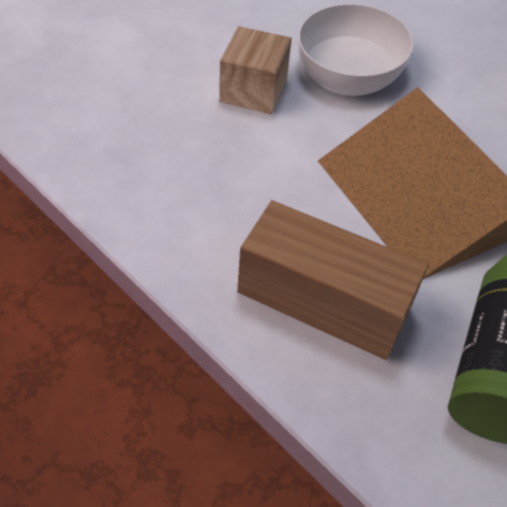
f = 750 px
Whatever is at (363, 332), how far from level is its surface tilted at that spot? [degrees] 90
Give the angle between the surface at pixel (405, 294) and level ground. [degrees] 0
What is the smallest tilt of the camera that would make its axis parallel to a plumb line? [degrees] 36
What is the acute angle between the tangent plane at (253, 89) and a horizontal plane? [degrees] 90
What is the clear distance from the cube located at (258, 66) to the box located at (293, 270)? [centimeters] 12.9
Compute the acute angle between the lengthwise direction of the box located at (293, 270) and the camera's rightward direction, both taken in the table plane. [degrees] 27
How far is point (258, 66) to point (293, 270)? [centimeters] 18.9
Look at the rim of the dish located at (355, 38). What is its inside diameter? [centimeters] 8.8
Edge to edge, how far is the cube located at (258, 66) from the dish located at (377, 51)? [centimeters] 0.9
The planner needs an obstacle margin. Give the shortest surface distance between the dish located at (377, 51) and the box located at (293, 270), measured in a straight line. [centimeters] 15.4
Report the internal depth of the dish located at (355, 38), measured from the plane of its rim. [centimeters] 2.6
